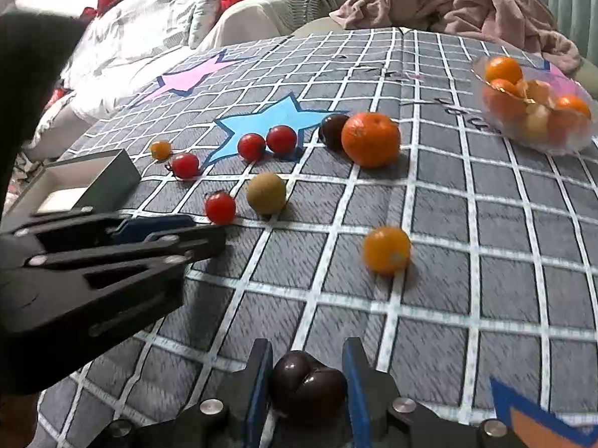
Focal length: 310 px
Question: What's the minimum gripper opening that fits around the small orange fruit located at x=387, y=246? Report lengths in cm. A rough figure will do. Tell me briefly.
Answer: To grasp the small orange fruit located at x=387, y=246, the gripper must open about 2 cm.

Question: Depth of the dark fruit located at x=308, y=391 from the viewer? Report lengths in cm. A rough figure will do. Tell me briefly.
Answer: The camera is separated from the dark fruit located at x=308, y=391 by 10 cm.

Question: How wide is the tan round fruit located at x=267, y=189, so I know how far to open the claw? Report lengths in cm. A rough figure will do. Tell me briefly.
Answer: The tan round fruit located at x=267, y=189 measures 2 cm across.

